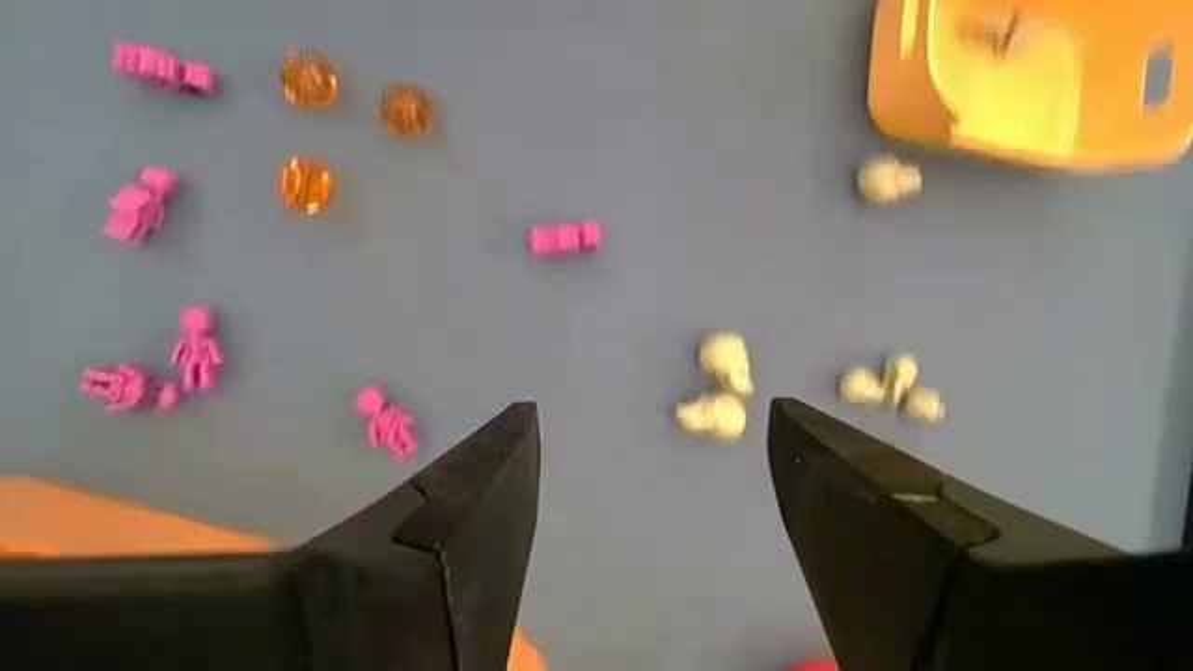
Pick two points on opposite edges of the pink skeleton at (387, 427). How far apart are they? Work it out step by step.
True span ≈ 3.5 cm
Endpoints: (357, 397), (414, 454)
Span in pixels = √((414 − 357)² + (454 − 397)²) = 81 px
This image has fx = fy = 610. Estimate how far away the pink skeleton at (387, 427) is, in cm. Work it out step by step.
Depth = focal length × true span ÷ span in pixels = 610 × 3.5 ÷ 81 = 26.4 cm
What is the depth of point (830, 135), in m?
0.32
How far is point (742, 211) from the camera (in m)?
0.31
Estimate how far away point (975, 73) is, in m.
0.34
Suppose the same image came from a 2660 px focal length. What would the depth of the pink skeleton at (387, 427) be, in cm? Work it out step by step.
Depth = focal length × true span ÷ span in pixels = 2660 × 3.5 ÷ 81 = 114.9 cm
